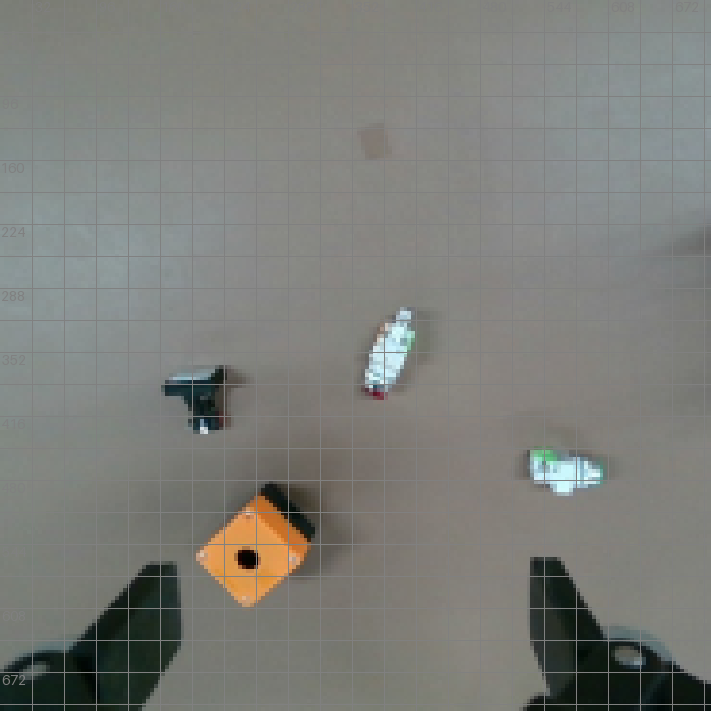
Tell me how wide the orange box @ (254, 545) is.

95mm

